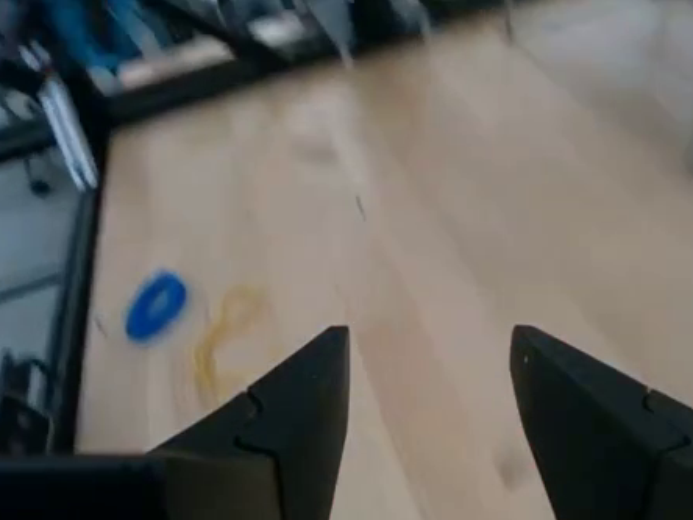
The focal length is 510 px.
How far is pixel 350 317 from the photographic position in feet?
1.16

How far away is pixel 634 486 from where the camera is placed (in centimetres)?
6.1

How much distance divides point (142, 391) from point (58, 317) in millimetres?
119

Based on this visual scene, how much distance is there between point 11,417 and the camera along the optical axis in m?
0.30

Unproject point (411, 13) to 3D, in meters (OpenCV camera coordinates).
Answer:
(0.083, -0.312, 0.638)

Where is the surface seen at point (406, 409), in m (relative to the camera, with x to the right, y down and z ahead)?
(0.036, 0.088, 0.295)

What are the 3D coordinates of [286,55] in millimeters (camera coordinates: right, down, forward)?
(-72, -250, 630)

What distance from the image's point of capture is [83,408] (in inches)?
13.91

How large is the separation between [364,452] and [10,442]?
0.20 m

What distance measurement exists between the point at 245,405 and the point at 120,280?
0.41 m

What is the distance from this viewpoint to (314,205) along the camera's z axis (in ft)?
1.47

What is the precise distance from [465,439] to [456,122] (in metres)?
0.32

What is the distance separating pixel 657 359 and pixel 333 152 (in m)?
0.34

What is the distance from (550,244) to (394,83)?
0.970ft

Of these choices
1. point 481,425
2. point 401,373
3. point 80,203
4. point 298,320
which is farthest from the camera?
point 80,203

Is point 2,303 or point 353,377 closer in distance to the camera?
point 353,377

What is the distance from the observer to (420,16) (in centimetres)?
63.1

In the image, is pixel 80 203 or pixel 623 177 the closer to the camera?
pixel 623 177

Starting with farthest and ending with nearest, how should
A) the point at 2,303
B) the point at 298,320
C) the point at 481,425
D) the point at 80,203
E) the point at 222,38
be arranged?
1. the point at 2,303
2. the point at 222,38
3. the point at 80,203
4. the point at 298,320
5. the point at 481,425

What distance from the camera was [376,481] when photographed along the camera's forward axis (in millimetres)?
270

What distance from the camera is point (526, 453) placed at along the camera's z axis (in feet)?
0.85

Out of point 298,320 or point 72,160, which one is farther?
point 72,160

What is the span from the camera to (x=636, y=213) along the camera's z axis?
35.7cm
